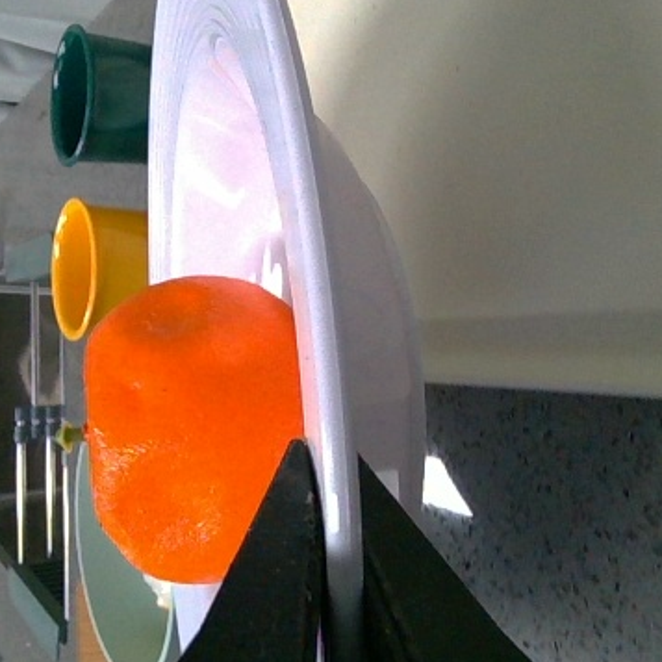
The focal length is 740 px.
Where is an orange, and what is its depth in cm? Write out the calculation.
Location: (193, 407)
Edge pixels: (189, 277), (198, 581)
Span in the image = √((198 - 189)² + (581 - 277)²) = 304 px
Real span ≈ 6.3 cm
Distance from the camera = focal length · real span / span in the image = 740 · 6.3 / 304 = 15.3 cm
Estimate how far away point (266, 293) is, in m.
0.165
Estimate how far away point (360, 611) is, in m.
0.075
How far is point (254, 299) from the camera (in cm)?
15.9
